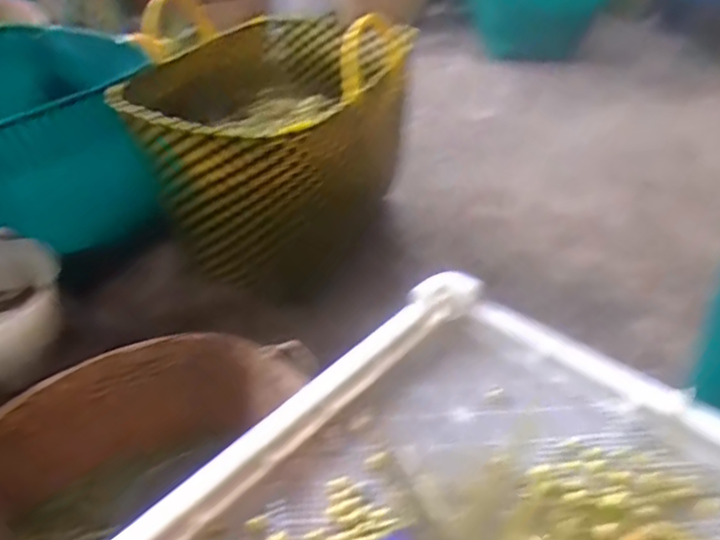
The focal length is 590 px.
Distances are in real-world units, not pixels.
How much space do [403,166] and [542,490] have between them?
1172 mm

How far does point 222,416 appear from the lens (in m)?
1.03

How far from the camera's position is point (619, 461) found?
61.1cm

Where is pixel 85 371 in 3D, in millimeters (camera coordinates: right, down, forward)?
(-438, 162, 925)

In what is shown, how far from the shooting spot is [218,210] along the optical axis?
3.726 feet

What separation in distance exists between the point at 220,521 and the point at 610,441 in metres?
0.42

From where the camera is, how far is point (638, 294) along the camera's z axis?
1300 millimetres

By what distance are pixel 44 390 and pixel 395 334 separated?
570 mm

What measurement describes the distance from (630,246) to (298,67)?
92.4 centimetres

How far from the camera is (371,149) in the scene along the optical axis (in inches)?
49.85

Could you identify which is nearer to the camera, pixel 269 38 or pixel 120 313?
pixel 120 313

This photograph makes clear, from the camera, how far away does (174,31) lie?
1.69 meters

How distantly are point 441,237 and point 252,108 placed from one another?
0.52m

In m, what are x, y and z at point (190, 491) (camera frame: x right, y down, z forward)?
(-0.167, 0.218, 0.569)

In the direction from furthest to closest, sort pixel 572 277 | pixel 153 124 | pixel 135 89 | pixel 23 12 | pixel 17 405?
pixel 23 12
pixel 572 277
pixel 135 89
pixel 153 124
pixel 17 405

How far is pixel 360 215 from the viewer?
4.357 ft

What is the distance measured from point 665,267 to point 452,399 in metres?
0.92

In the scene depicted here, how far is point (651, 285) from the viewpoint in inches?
52.15

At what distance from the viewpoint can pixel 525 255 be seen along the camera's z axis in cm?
140.0

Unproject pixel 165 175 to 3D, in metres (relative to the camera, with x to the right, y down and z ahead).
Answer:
(-0.371, -0.181, 1.118)

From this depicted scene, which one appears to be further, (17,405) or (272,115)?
(272,115)

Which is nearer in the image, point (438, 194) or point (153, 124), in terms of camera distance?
point (153, 124)

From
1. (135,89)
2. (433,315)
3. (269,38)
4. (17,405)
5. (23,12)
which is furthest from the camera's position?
(23,12)
